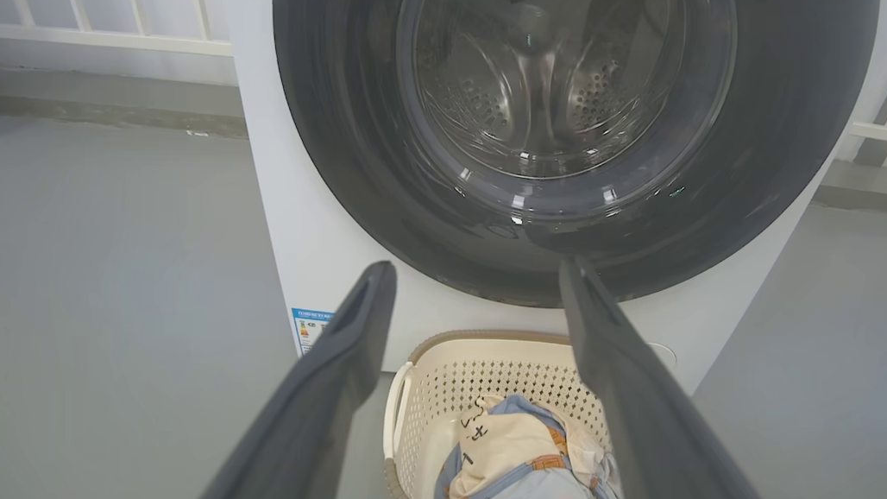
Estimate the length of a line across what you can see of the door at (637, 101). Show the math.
True size ≈ 45.7 cm
Endpoints: (286, 101), (855, 101)
Size in the image = 855 - 286 = 569 px
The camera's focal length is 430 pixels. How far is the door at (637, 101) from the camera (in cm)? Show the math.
Depth = focal length * true size / size in the image = 430 * 45.7 / 569 = 34.5 cm
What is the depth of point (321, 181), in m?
0.433
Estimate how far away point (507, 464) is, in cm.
43.3
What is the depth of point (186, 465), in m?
0.484
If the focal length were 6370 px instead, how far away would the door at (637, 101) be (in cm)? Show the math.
Depth = focal length * true size / size in the image = 6370 * 45.7 / 569 = 511.6 cm
